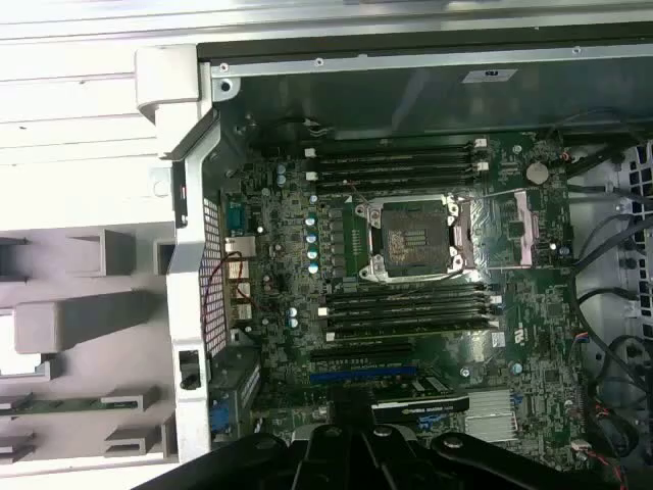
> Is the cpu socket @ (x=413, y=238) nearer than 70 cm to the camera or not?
yes
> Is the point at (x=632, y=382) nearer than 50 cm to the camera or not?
yes
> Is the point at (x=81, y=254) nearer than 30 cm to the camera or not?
no
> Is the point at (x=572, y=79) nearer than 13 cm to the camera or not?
no
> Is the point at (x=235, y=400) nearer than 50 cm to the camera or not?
yes
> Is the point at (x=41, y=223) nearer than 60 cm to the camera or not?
yes
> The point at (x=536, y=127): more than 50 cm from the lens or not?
no
